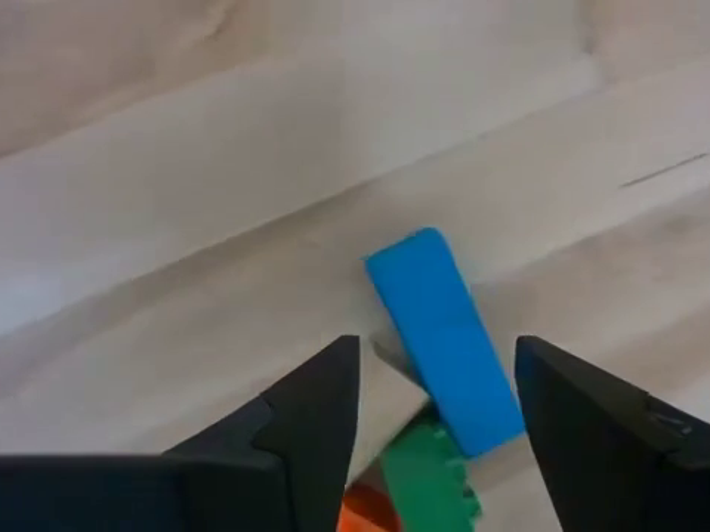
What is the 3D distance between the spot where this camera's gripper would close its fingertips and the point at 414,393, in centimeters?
4.7

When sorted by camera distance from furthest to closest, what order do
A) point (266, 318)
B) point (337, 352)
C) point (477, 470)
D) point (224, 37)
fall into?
point (477, 470) > point (266, 318) > point (224, 37) > point (337, 352)

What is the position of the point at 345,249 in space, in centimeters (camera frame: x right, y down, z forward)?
(-0.3, -0.5, 15.0)

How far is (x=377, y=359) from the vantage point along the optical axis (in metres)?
0.153

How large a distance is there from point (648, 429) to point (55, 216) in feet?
0.493

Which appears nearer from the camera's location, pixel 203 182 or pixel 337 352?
pixel 337 352

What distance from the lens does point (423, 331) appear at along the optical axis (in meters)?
0.143

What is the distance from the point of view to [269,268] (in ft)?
0.489

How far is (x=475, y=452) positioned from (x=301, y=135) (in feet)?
0.374

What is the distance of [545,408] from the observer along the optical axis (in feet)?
0.282

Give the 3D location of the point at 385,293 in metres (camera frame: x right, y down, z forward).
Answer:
(0.009, 0.008, 0.139)

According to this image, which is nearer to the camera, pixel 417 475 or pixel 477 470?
pixel 417 475

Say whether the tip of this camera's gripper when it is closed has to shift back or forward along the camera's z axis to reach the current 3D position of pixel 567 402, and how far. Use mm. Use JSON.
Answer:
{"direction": "back", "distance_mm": 31}

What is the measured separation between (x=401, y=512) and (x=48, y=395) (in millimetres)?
113

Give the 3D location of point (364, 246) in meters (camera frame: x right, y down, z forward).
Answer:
(0.003, -0.006, 0.150)

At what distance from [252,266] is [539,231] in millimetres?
93

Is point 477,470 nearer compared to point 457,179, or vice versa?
point 457,179

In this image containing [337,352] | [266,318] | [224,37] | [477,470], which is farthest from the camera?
[477,470]

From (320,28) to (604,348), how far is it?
14.3 cm

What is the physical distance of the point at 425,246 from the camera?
139 mm

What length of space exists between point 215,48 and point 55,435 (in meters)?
0.127

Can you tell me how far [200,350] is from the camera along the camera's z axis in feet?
0.504

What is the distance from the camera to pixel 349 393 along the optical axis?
0.092 meters

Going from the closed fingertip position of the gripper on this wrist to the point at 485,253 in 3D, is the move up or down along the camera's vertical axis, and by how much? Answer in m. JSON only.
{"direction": "up", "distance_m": 0.024}

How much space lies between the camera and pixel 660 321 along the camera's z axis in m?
0.167

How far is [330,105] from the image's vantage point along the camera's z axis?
13.9cm

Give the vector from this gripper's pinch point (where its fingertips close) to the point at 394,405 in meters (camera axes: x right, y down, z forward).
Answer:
(-0.007, 0.024, 0.042)
